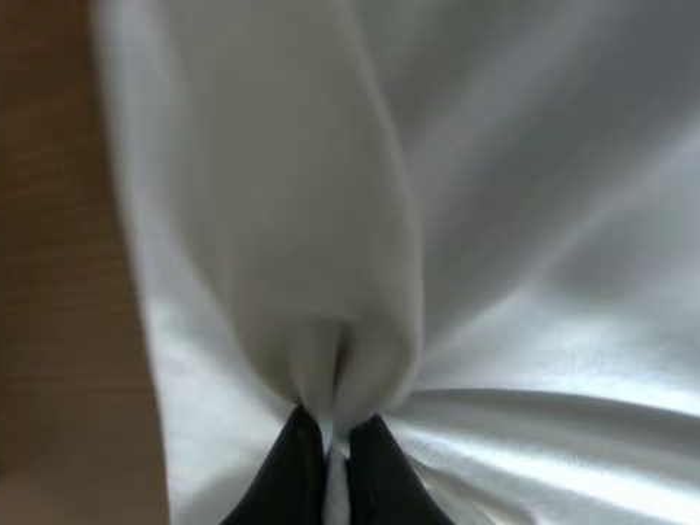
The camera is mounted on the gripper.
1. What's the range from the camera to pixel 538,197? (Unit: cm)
8.1 centimeters.
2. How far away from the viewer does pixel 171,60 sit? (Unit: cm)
8.4 centimeters.
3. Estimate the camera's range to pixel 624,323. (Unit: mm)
87 millimeters.
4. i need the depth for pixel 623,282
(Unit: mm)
84 millimeters.
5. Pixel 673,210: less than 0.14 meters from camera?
Yes.
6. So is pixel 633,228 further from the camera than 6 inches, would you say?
No.
